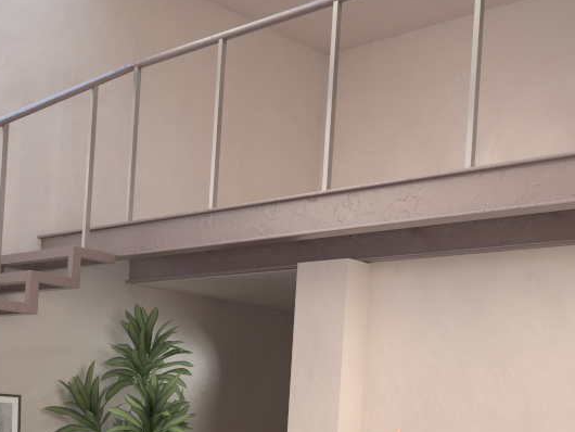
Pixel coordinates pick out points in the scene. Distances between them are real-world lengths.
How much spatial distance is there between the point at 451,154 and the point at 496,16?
1029mm

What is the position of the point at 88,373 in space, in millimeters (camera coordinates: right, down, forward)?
(-1346, 1065, 6730)

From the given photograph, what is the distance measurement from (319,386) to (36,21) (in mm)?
3223

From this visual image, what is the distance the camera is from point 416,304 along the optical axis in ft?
17.4

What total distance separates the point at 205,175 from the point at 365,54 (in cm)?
177

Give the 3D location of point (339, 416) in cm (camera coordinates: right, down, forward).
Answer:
(27, 108, 529)

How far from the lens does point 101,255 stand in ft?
19.8

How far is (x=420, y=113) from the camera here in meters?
8.00

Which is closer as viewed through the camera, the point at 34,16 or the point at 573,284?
the point at 573,284

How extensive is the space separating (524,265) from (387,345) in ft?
3.10

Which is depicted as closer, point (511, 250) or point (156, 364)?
point (511, 250)

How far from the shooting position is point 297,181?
336 inches

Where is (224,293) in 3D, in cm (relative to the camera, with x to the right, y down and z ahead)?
(-47, 57, 738)

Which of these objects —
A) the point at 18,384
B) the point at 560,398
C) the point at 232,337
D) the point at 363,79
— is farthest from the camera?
the point at 363,79

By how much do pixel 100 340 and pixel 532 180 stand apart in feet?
12.8

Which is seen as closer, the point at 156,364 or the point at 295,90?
the point at 156,364

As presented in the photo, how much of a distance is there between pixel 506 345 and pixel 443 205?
90 centimetres

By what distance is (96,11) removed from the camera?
7361mm

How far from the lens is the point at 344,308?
541cm

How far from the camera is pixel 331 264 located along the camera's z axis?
219 inches

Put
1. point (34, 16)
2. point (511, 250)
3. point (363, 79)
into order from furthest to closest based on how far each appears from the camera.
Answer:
point (363, 79)
point (34, 16)
point (511, 250)

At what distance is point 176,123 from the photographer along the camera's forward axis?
25.3ft

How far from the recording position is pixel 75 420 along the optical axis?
6.81 m
